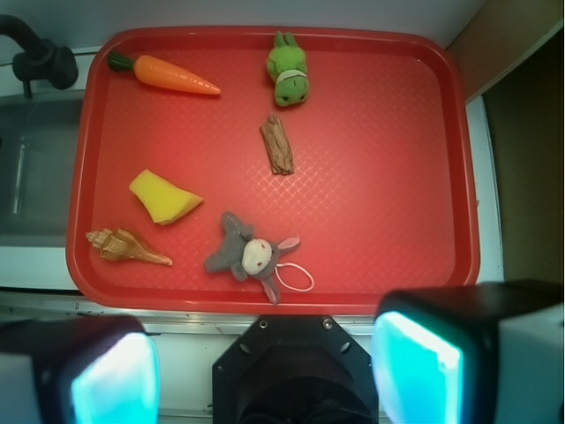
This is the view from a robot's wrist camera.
A string stretched from the carrot at <172, 75> to the spot at pixel <218, 172> would measure 11.2 centimeters.
Relative to the camera, the carrot at <172, 75> sits at a depth of 29.4 centimeters.
The camera sees the spot at pixel <161, 283> at a depth of 28.3 centimeters.
Going straight from the spot at pixel <168, 170> to the spot at pixel <353, 219> covers 19.5 centimeters.
Looking through the camera, the spot at pixel <179, 185> is about 29.5 centimeters away.
The spot at pixel <218, 172> is at a depth of 29.7 centimeters.
